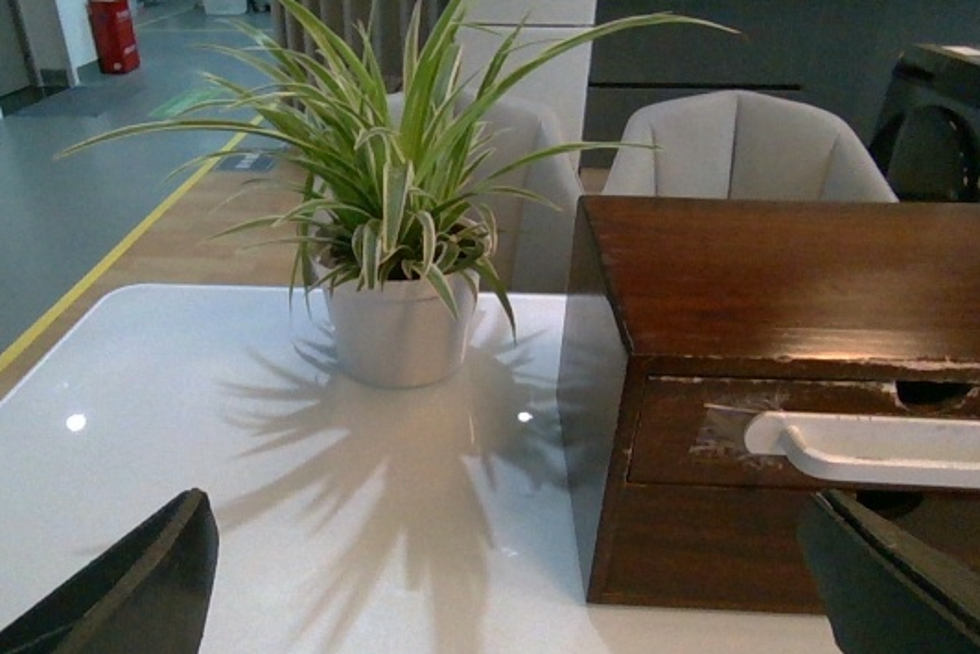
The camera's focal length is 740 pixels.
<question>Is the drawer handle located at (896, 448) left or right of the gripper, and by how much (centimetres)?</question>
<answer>25.4 centimetres to the right.</answer>
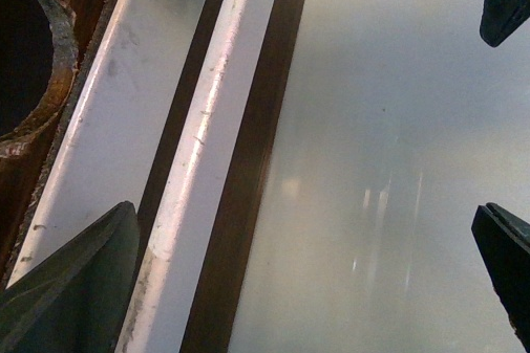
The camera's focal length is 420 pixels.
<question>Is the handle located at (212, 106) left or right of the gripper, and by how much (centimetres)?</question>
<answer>2.1 centimetres to the left.</answer>
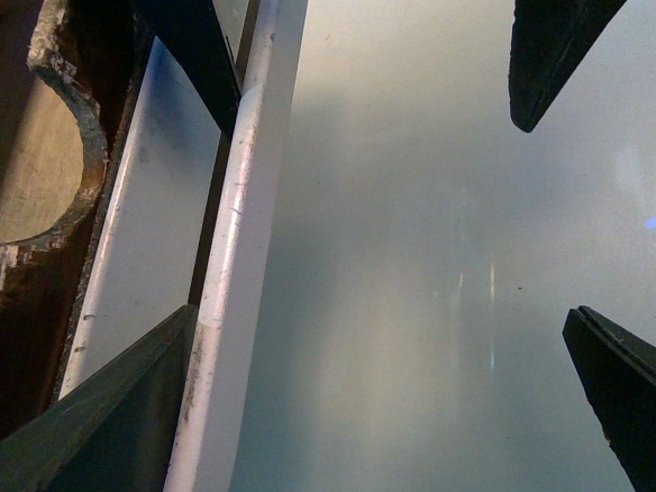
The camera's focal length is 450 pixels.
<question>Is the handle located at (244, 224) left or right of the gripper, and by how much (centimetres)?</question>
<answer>3.0 centimetres to the left.</answer>
